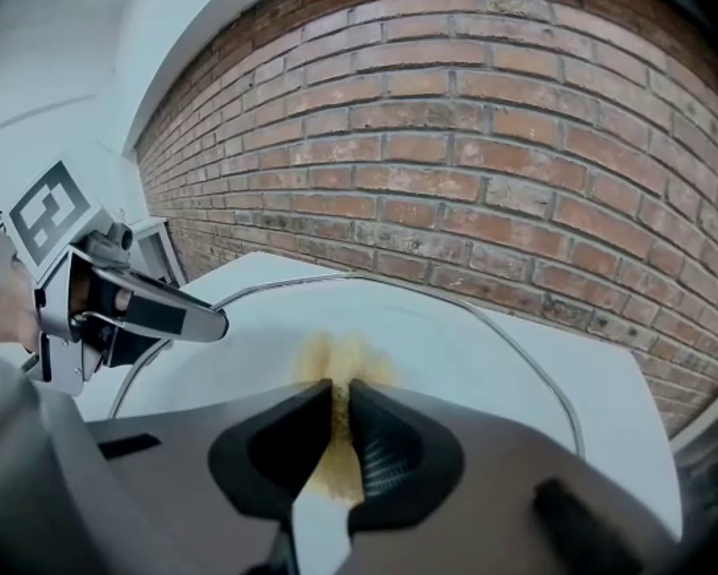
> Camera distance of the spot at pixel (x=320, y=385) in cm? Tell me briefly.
I'd estimate 9.9cm.
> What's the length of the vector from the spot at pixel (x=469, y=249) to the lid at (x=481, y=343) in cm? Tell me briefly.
It's about 19.6cm.
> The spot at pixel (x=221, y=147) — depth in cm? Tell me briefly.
49.5cm.
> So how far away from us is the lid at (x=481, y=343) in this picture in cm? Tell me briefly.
That's 22.5cm.
